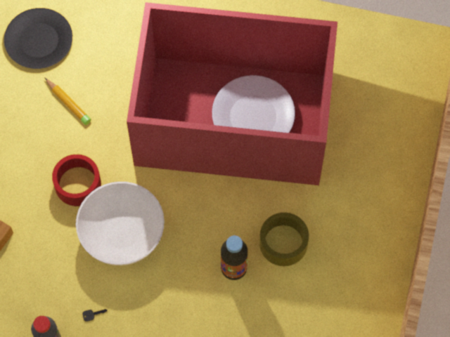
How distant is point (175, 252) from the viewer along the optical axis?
8.909 feet

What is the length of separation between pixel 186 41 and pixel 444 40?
1.820 ft

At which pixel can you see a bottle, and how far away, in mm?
[44, 327], 2537 mm

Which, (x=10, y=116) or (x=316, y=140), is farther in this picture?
(x=10, y=116)

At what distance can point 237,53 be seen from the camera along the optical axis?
281.1 centimetres

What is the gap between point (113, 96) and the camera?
2.846 m

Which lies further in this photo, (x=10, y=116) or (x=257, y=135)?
(x=10, y=116)

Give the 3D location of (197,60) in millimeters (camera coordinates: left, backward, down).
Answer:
(58, -2862, -228)

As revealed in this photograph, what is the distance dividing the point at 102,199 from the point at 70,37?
382 mm

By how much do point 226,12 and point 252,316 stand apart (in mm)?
598

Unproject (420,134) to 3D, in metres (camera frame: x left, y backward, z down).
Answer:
(-0.402, -2.812, -0.070)

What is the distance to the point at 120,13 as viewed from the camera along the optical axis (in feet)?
9.583

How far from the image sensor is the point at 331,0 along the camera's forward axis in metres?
3.899

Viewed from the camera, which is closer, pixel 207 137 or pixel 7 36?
pixel 207 137

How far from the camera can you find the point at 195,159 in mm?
2718

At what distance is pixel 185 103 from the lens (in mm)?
2837

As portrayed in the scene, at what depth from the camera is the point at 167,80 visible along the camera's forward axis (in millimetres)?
2857

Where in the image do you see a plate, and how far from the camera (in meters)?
(38, 38), 2.894 meters

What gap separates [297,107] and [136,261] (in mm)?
483
